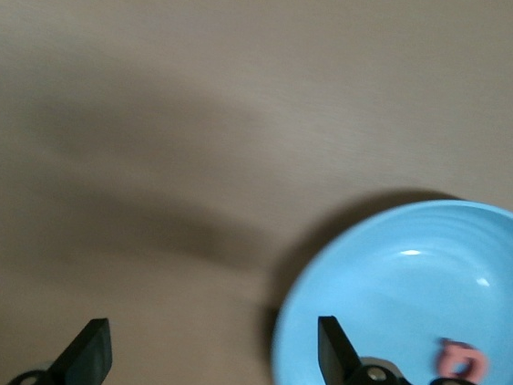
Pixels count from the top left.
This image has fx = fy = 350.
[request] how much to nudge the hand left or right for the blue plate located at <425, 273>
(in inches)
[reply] I'd say 5.3 inches to the right.
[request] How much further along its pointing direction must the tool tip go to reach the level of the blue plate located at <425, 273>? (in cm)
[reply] 6.7 centimetres ahead.
